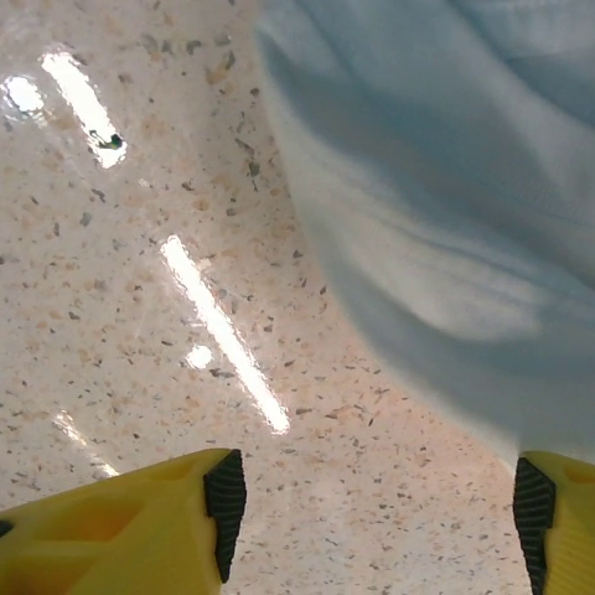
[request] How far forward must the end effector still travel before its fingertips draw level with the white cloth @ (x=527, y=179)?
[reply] 4.0 centimetres
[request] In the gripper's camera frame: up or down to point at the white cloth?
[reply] up
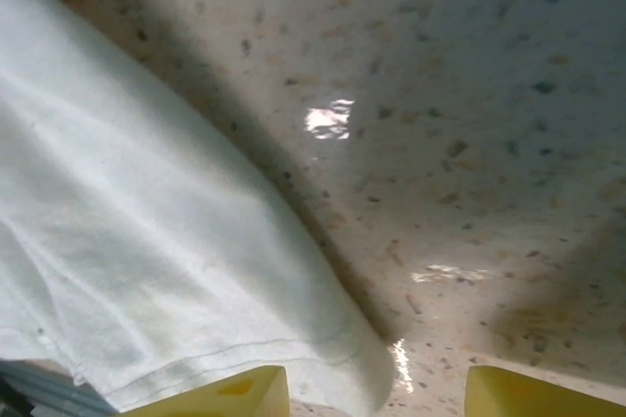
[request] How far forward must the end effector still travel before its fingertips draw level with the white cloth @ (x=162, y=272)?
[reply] 2.2 centimetres
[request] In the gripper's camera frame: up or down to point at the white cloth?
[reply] up
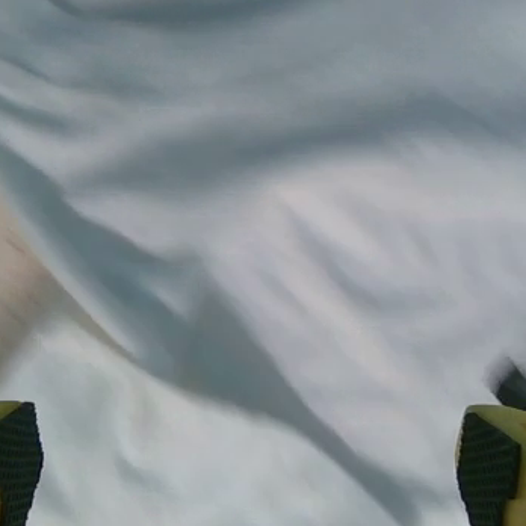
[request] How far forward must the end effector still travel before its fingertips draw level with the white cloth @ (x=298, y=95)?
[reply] 12.1 centimetres
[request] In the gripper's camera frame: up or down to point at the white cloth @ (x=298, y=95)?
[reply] up
